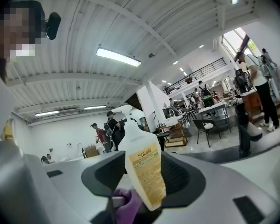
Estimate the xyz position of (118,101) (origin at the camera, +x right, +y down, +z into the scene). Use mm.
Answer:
(-1364, -663, 4625)

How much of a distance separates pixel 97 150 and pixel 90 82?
3.730m

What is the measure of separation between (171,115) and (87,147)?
465.4 cm

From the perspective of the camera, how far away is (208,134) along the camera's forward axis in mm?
1685

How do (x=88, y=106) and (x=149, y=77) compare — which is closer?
(x=149, y=77)

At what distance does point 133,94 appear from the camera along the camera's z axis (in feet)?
13.750

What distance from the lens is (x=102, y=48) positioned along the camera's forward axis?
1.211m

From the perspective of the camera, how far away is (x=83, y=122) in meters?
4.049

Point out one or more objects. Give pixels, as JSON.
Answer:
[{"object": "bottle", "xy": [142, 169]}, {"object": "cloth", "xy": [126, 207]}]

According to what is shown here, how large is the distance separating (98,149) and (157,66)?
207.41 inches

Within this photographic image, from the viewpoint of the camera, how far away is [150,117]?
378.3cm

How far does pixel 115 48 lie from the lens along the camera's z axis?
62.44 inches

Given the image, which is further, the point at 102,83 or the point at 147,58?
the point at 102,83

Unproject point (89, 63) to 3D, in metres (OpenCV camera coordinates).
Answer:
(-1.412, -1.356, 1.676)

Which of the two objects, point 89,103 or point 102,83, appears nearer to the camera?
point 102,83

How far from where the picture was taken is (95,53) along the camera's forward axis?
148.4 cm

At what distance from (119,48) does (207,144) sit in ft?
10.654

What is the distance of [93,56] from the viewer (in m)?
1.562
